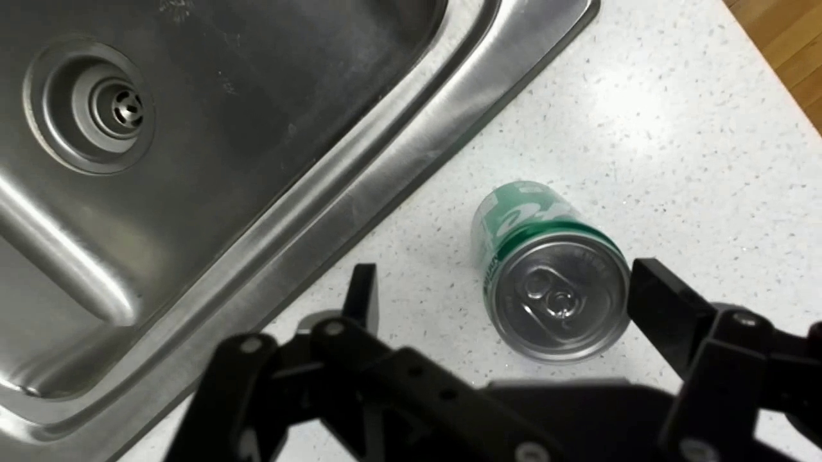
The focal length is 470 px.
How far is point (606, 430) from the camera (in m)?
0.085
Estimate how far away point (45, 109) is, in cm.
41.0
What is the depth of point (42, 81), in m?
0.402
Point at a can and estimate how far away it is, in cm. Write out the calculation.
Pixel: (552, 264)
Opposite edges: (482, 287), (620, 252)
Apparent size = sqrt((620 - 482)**2 + (287 - 252)**2) = 142 px
True size ~ 5.7 cm
Depth = focal length * true size / apparent size = 470 * 5.7 / 142 = 18.9 cm
